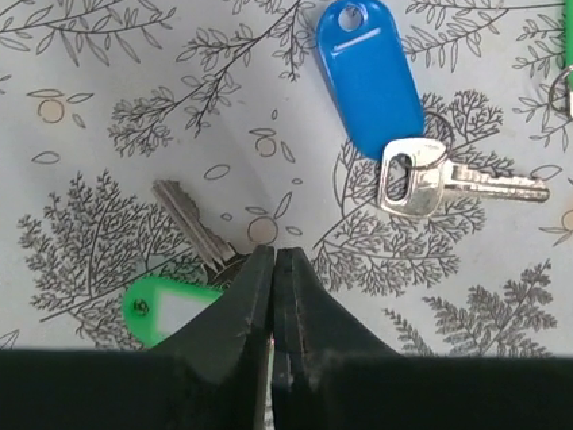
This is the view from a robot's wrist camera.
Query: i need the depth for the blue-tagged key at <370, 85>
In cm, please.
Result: approximately 14.4 cm
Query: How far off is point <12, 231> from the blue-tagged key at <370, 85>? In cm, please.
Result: approximately 11.6 cm
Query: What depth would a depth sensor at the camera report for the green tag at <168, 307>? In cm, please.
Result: approximately 16.3 cm
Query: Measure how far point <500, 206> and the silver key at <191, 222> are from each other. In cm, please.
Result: approximately 9.4 cm
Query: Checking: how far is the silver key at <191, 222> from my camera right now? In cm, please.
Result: approximately 16.0 cm
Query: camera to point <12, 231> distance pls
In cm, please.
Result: approximately 16.0 cm
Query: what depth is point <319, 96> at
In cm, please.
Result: approximately 15.3 cm
